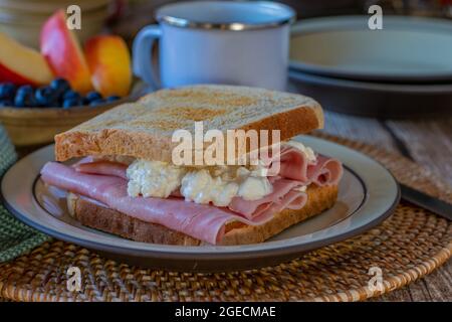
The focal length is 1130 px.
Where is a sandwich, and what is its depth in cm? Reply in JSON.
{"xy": [195, 193], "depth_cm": 51.4}
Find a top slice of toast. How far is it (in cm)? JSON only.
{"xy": [182, 113], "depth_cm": 56.4}
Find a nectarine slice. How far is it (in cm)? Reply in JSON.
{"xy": [64, 52], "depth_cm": 70.0}
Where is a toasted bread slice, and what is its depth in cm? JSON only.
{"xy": [174, 236], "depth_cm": 51.3}
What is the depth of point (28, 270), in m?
0.507
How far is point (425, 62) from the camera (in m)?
0.818
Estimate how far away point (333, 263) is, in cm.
51.8
